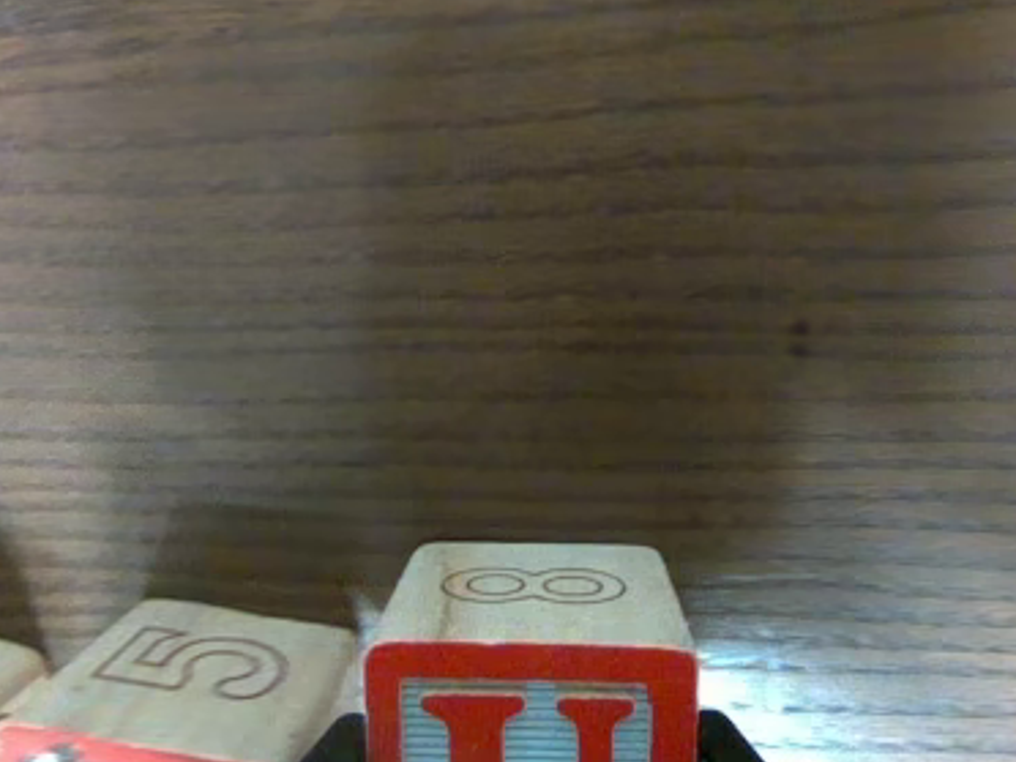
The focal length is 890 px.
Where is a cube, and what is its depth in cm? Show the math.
Position in the image: (533, 670)
Edge pixels: (370, 742), (695, 742)
Size in the image = 695 - 370 = 325 px
Actual size ≈ 2.8 cm
Distance from the camera = focal length * actual size / size in the image = 890 * 2.8 / 325 = 7.7 cm
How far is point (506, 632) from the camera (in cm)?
7.9
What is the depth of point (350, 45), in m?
0.095
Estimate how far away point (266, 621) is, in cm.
11.2
